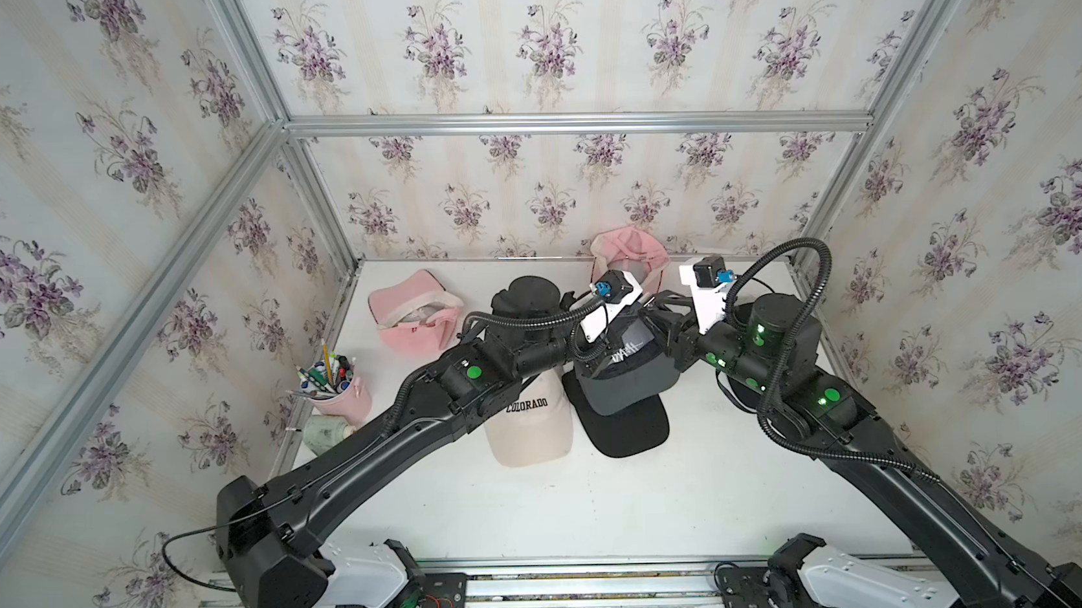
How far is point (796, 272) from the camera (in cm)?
127.8
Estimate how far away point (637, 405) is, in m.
0.854
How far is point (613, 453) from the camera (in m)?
0.890
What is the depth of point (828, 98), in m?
0.962
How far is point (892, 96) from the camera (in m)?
0.917
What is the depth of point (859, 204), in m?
1.056
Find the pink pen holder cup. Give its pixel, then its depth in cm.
(331, 383), 90.6 cm
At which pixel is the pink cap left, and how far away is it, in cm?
(418, 314), 110.5 cm
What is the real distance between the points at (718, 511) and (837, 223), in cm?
74.9
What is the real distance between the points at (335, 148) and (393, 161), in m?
0.119
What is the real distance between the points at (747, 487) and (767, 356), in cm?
45.2
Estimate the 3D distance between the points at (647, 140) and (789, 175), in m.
0.351
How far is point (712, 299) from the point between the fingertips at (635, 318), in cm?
11.8
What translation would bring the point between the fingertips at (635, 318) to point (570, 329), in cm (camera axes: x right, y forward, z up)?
-9.3, -8.3, -1.1
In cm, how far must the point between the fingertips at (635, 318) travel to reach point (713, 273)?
13.9
